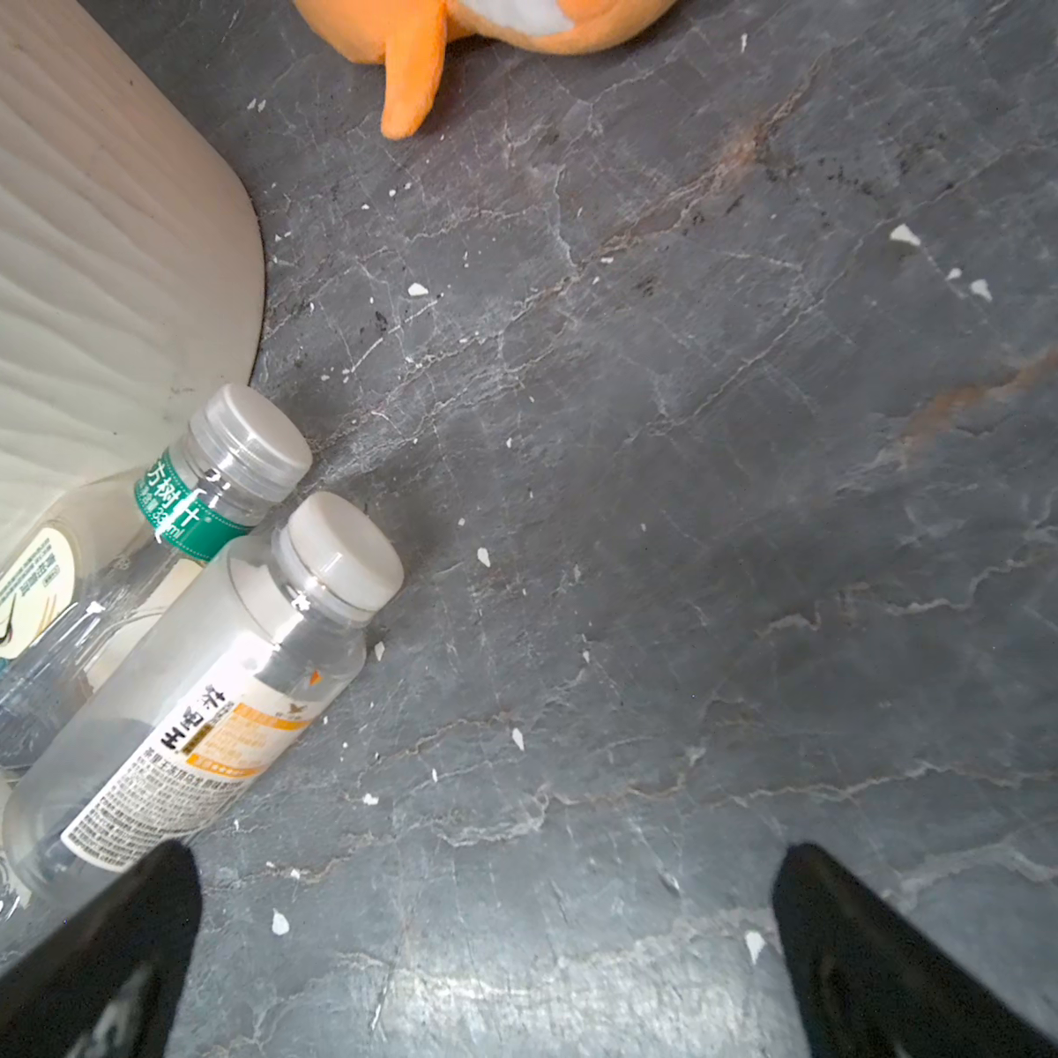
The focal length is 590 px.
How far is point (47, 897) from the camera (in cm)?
19.1
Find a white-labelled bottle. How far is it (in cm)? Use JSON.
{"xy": [248, 655], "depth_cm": 17.0}
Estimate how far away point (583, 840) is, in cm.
17.6
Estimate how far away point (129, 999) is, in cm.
7.5
